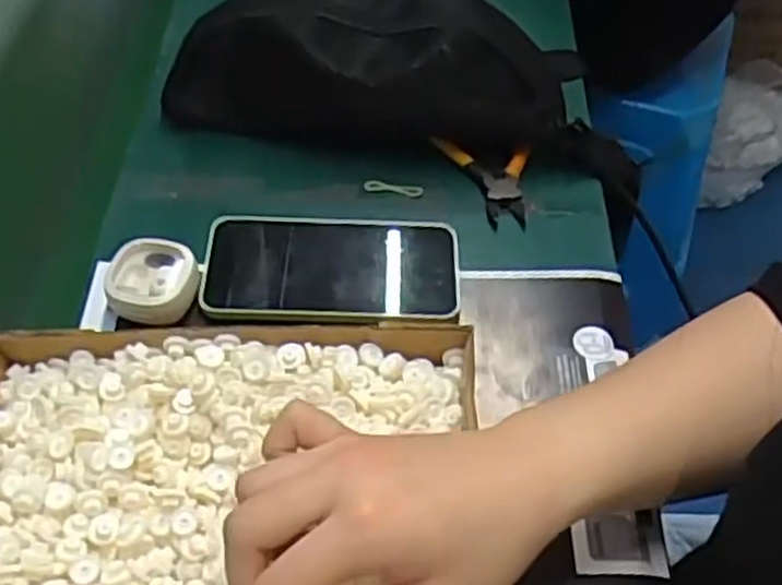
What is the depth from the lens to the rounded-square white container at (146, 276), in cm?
49.9
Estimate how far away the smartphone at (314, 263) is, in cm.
52.5
